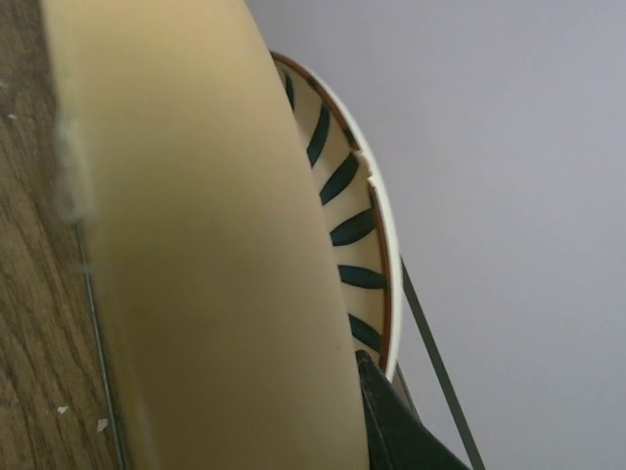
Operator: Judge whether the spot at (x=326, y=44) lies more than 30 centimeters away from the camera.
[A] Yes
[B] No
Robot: A
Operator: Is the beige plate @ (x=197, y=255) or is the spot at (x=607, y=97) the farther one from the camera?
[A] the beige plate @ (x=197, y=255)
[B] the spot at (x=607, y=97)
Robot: B
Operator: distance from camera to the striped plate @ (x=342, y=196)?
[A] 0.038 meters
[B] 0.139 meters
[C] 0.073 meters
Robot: B
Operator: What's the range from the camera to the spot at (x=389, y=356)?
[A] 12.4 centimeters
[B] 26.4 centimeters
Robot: A
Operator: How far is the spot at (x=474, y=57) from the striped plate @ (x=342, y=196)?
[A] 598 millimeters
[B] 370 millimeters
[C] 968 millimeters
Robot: B
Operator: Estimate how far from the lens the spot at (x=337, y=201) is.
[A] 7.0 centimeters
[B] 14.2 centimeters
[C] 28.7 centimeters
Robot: B
